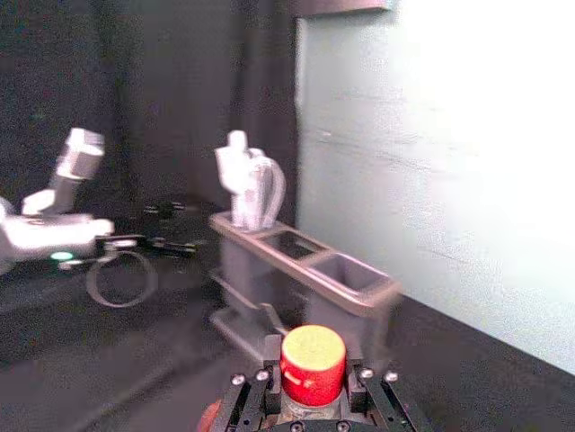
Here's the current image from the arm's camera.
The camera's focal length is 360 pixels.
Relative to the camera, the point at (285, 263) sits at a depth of 0.343 metres.
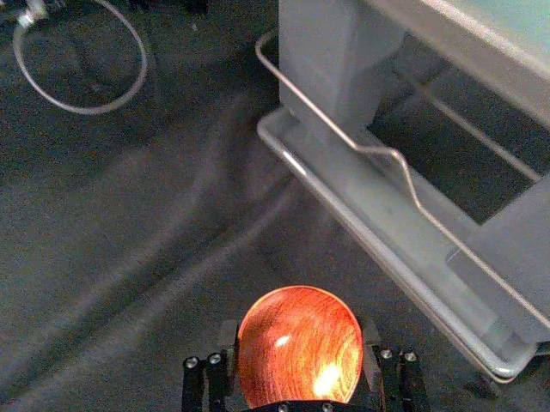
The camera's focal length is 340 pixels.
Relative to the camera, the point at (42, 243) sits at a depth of 0.239 metres.
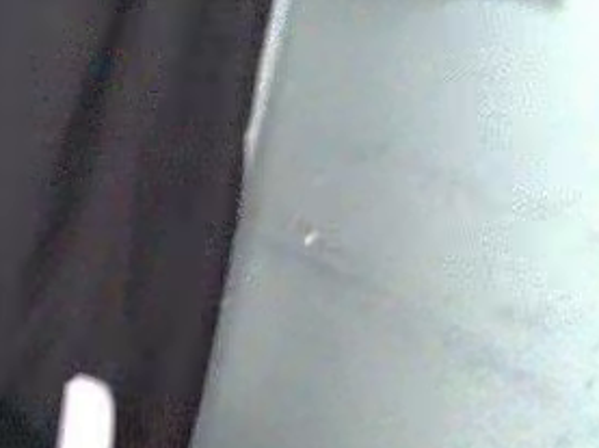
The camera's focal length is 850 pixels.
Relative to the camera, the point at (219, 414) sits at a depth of 0.998 metres.
